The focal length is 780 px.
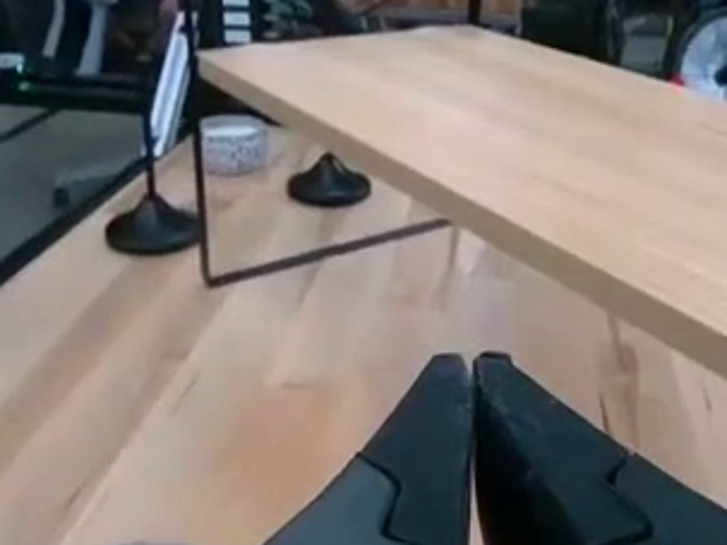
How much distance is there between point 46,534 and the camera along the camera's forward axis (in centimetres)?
31.9

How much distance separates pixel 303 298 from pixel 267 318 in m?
0.031

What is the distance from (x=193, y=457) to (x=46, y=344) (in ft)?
0.429

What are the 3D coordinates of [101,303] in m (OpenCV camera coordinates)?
(-0.156, 0.019, 0.478)

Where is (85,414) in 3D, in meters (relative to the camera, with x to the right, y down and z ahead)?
(-0.133, 0.068, 0.385)

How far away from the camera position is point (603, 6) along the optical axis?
0.588 meters

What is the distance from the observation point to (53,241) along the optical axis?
0.555 metres

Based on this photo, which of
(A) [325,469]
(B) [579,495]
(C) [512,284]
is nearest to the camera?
(B) [579,495]

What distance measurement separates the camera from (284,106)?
356mm

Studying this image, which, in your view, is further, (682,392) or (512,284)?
(512,284)

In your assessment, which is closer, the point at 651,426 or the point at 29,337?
the point at 651,426

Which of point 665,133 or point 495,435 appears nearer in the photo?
point 495,435

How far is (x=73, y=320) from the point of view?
1.513 feet

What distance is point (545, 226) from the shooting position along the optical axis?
0.785 ft

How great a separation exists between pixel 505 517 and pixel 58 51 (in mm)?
871

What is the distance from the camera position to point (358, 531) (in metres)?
0.062

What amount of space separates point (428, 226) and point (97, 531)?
1.107 feet

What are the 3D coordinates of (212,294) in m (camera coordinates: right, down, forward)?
(-0.093, 0.013, 0.493)

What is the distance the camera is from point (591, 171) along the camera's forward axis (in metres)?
0.283

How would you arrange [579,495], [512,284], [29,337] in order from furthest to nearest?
[512,284], [29,337], [579,495]

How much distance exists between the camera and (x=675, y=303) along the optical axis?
0.649ft

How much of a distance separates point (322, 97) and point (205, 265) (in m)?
0.177

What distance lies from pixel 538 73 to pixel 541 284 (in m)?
0.151
